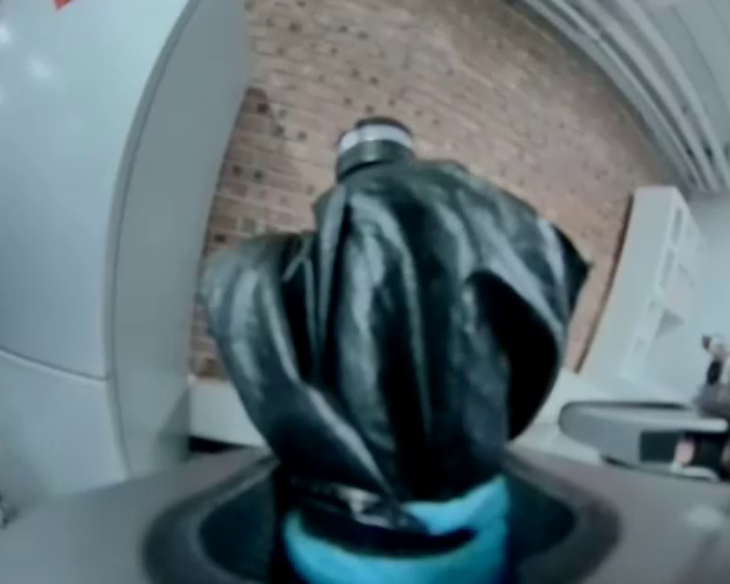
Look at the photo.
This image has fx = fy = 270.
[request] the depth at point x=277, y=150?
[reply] Looks like 86.6 cm.
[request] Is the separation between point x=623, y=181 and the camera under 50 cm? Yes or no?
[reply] No.
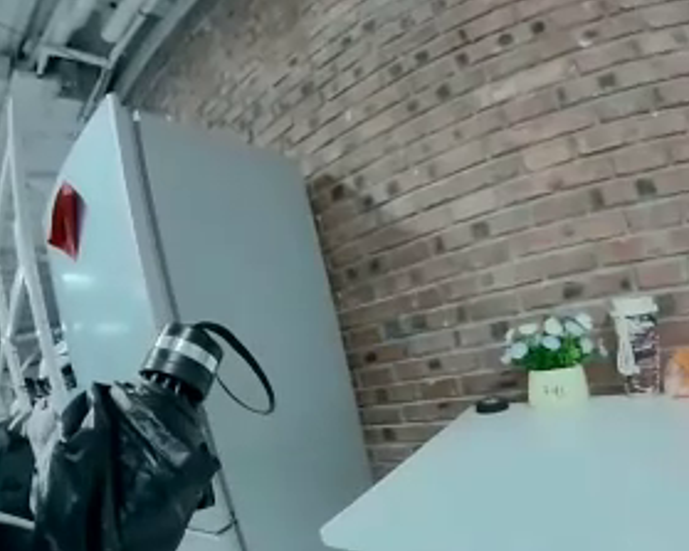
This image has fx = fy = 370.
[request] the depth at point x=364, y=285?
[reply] Looks like 103.7 cm.
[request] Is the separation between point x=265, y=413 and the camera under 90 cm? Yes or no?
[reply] Yes.
